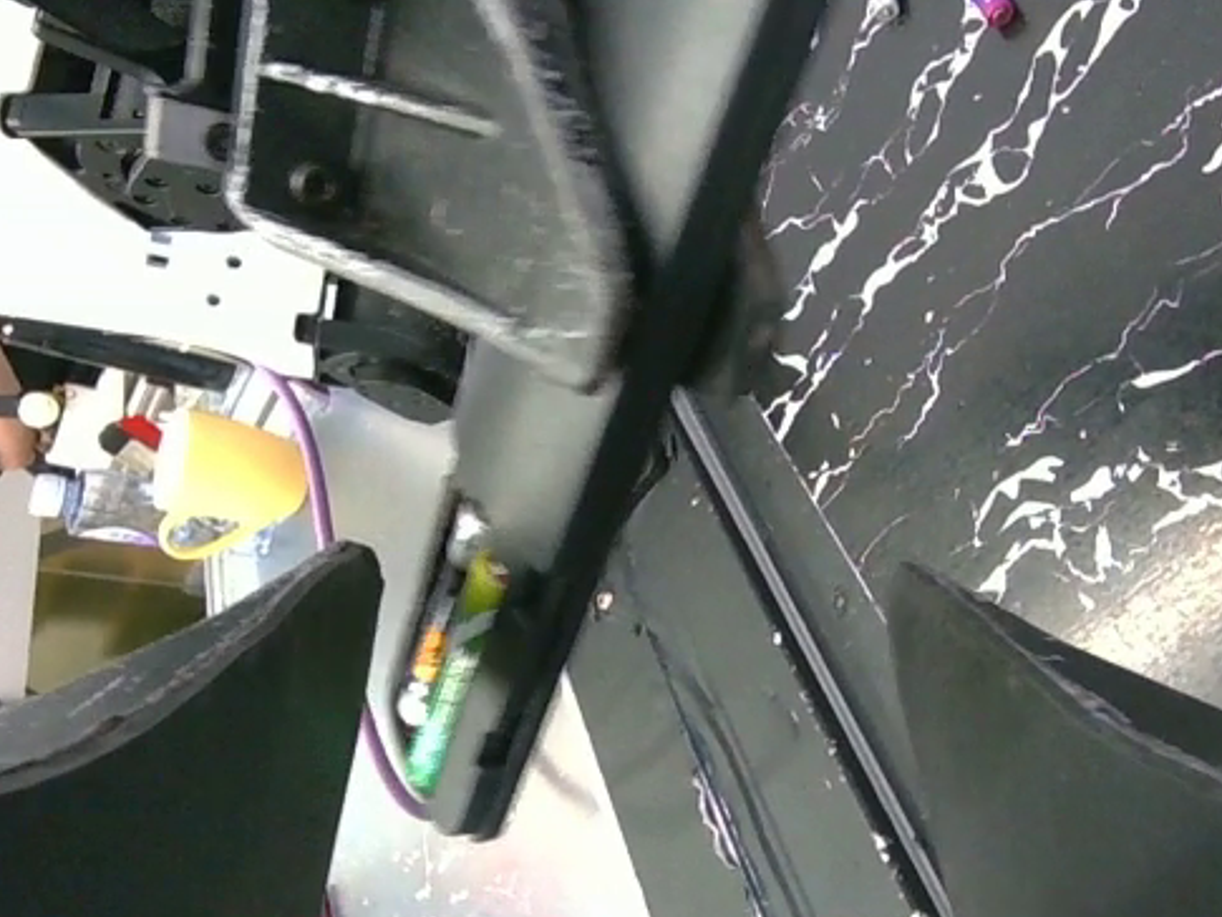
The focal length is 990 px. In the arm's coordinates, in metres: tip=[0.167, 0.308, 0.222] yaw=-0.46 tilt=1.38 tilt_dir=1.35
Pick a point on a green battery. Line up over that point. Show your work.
Green battery: pixel (479, 603)
Spot straight below the gripper: (625, 590)
Error right in the image ~ -0.004 m
Error up in the image ~ -0.005 m
Image right, in the arm's axes = (cos(yaw), sin(yaw)) = (cos(-0.46), sin(-0.46)) = (0.896, -0.444)
Image up, in the arm's axes = (-sin(yaw), cos(yaw)) = (0.444, 0.896)
Move = error right * image right + error up * image up = -0.004 * (0.896, -0.444) + (-0.005) * (0.444, 0.896) = (-0.006, -0.003) m
Goal = tip + move = (0.167, 0.308) + (-0.006, -0.003) = (0.161, 0.305) m
Length of the move = sqrt((-0.006)**2 + (-0.003)**2) = 0.007 m
Lined up already (within 0.02 m)? 0.007 < 0.02, so yes
